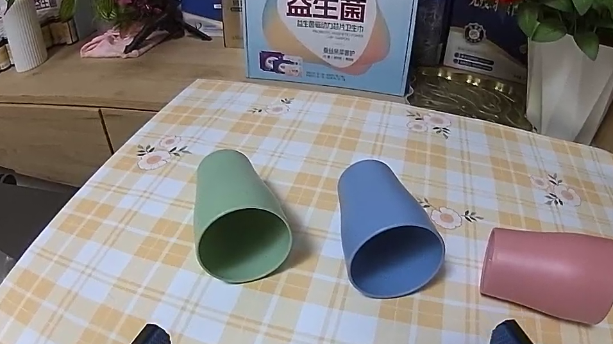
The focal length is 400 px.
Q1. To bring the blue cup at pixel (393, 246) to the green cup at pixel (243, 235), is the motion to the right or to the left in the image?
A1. left

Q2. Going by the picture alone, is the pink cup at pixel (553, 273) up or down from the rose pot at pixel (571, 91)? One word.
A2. down

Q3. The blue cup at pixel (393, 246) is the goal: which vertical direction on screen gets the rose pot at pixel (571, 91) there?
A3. down

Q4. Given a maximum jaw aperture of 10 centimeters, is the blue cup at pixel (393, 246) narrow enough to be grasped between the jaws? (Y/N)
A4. Y

